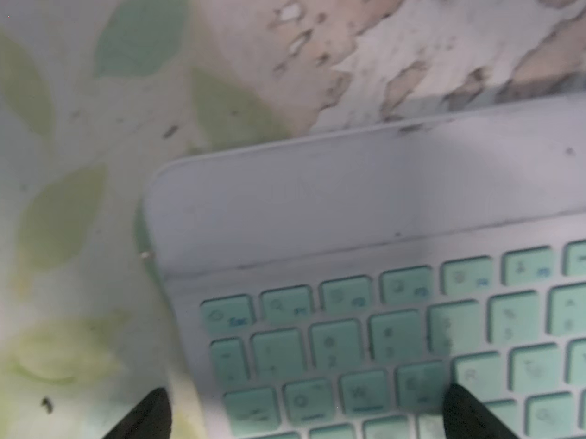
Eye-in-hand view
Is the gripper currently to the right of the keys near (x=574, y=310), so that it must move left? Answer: nope
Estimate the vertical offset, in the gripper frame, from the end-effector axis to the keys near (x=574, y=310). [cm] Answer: 2.1 cm up
